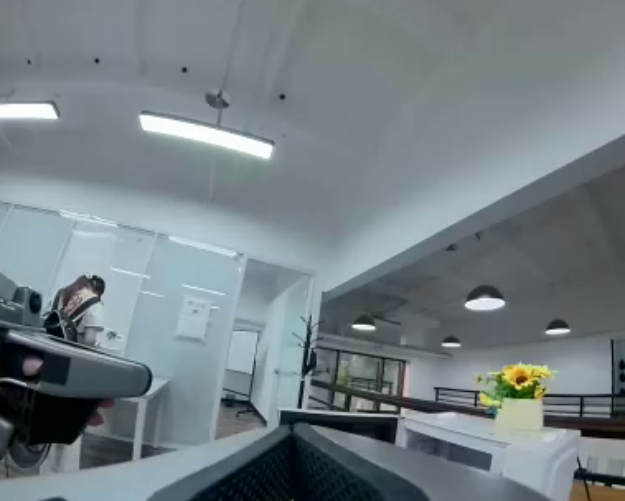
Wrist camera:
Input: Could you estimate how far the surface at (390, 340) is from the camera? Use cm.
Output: 506.8
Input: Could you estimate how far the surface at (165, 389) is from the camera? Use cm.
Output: 208.1
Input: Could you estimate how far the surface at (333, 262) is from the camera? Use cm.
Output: 318.7
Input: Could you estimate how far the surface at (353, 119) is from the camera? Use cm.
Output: 271.2
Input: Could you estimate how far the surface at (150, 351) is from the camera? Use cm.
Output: 218.9
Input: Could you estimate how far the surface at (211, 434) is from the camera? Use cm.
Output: 204.5
